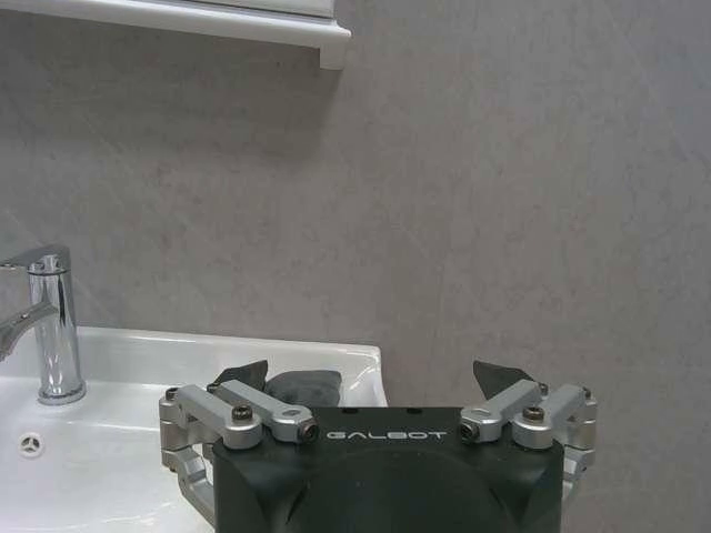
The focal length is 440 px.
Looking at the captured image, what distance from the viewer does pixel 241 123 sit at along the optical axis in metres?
0.551

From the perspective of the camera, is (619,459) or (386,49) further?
(619,459)

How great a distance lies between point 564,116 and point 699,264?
1.013 feet

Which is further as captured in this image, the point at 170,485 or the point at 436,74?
the point at 436,74

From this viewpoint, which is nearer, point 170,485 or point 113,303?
point 170,485

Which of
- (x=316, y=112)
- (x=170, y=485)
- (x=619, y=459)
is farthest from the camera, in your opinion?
(x=619, y=459)

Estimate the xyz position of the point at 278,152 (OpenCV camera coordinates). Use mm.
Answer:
(-93, -150, 562)

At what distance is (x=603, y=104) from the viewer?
0.577m

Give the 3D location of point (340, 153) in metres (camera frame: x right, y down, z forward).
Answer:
(-0.012, -0.150, 0.568)

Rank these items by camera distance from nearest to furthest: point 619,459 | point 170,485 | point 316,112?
1. point 170,485
2. point 316,112
3. point 619,459

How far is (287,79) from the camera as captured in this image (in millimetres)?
544

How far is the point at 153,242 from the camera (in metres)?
0.575

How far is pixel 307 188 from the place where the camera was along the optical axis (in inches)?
22.61

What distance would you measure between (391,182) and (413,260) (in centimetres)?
11.1

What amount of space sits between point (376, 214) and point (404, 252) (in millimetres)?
66

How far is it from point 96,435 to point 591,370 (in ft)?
2.246

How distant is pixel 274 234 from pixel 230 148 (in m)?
0.125

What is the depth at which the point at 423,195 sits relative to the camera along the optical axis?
587mm

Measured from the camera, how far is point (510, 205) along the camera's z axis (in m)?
0.598

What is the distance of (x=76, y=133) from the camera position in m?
0.540

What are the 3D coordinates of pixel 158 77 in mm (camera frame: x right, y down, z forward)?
(-237, -237, 533)

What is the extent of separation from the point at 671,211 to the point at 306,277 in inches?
20.87

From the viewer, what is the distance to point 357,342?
625 mm
